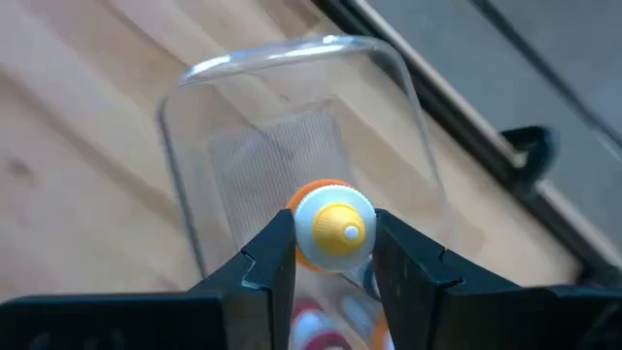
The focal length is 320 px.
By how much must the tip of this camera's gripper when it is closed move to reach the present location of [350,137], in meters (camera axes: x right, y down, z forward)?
(0.029, -0.054, 0.199)

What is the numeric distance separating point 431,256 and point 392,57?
0.28 meters

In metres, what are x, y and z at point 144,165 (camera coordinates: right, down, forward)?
(-0.139, -0.007, 0.263)

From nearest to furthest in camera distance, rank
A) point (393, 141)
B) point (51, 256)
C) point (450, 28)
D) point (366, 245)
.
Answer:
point (366, 245) → point (51, 256) → point (393, 141) → point (450, 28)

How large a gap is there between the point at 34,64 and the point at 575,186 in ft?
6.14

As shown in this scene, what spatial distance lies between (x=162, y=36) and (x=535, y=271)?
451mm

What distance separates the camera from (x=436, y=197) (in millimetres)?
326

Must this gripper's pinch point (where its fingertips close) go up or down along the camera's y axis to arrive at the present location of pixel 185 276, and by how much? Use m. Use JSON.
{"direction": "down", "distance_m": 0.067}

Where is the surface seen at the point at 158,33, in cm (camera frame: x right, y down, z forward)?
(-13.2, -12.3, 27.4)

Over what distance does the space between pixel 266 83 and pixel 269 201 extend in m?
0.11

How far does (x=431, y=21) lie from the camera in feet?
4.30

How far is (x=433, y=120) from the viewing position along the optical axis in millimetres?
331

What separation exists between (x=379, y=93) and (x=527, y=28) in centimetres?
158.5

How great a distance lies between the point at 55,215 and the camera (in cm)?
24.5

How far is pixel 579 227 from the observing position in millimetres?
360

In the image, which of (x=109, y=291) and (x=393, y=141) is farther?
(x=393, y=141)

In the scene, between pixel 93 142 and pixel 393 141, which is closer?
pixel 93 142

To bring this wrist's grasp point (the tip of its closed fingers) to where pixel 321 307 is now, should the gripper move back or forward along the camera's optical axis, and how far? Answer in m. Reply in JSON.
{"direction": "forward", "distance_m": 0.179}

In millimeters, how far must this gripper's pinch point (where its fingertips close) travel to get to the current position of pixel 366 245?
15

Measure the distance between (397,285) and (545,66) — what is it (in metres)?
1.83

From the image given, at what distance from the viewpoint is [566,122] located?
1.46 metres

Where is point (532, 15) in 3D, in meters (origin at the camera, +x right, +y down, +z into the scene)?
(1.037, -0.743, 1.461)

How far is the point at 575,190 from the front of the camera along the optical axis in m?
1.43

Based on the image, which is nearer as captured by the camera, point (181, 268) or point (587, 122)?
point (181, 268)

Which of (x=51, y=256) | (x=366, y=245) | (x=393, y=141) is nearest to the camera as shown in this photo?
(x=366, y=245)

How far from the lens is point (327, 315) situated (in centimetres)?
28.8

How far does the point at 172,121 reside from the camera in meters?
0.27
